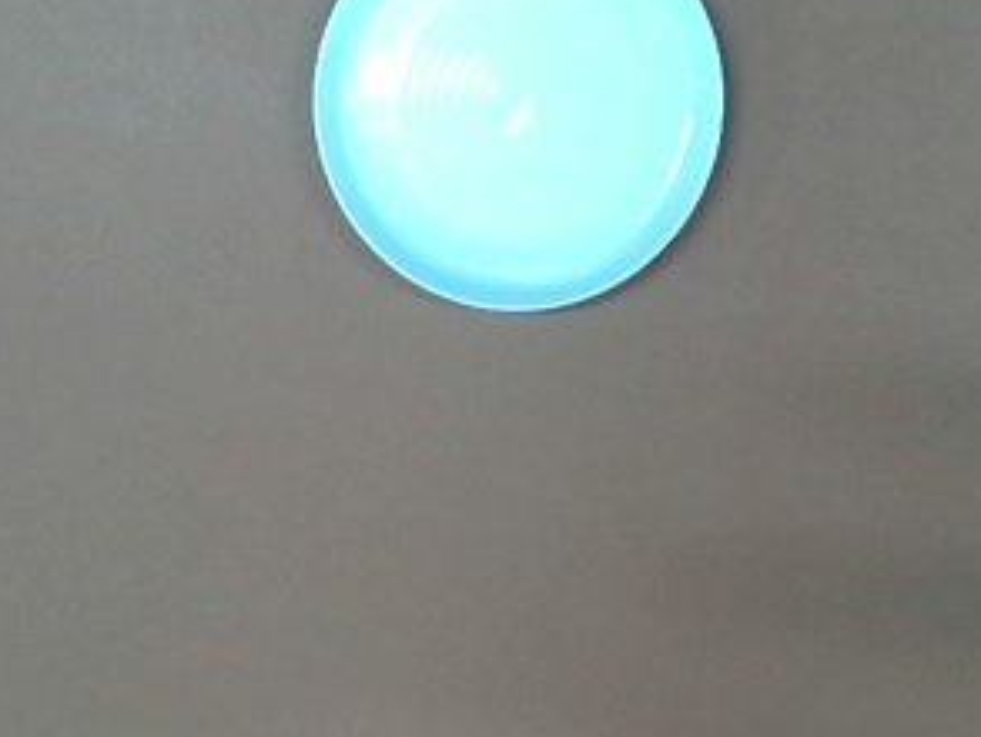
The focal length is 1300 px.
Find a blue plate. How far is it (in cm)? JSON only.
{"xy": [513, 95], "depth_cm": 59.7}
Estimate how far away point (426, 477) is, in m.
0.64
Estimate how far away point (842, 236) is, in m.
0.60
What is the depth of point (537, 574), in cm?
64.3
